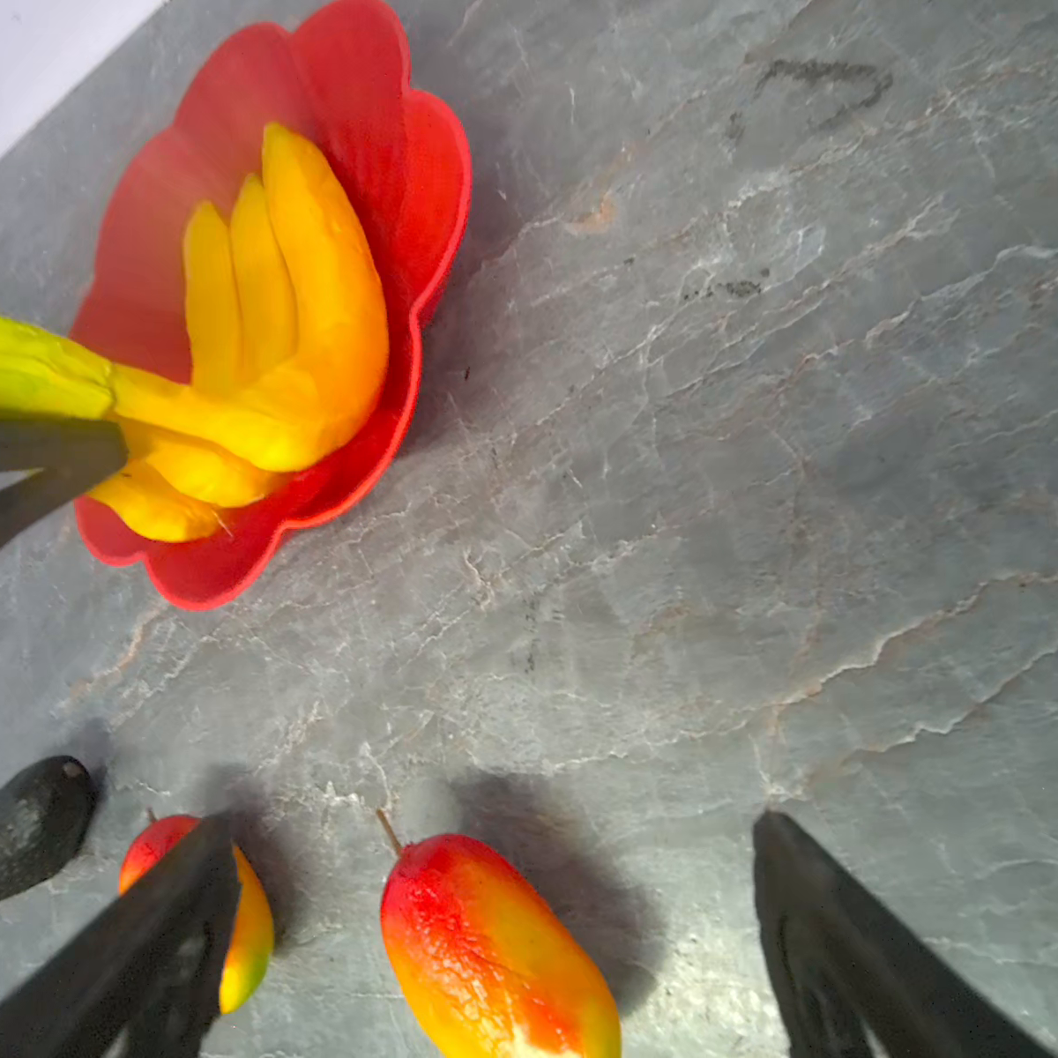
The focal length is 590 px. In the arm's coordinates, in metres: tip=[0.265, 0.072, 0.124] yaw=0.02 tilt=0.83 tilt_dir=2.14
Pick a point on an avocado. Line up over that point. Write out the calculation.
Avocado: pixel (18, 834)
Going straight down, the gripper lands at: (659, 745)
Offset right in the image ~ -0.316 m
Offset up in the image ~ -0.056 m
Image right, in the arm's axes = (cos(yaw), sin(yaw)) = (cos(0.02), sin(0.02)) = (1.000, 0.020)
Image up, in the arm's axes = (-sin(yaw), cos(yaw)) = (-0.020, 1.000)
Move = offset right * image right + offset up * image up = -0.316 * (1.000, 0.020) + (-0.056) * (-0.020, 1.000) = (-0.315, -0.062) m
New position = tip + move = (0.265, 0.072) + (-0.315, -0.062) = (-0.050, 0.010) m
Distance to move = sqrt((-0.315)**2 + (-0.062)**2) = 0.321 m
Lined up already (within 0.02 m)? 0.321 >= 0.02, so no
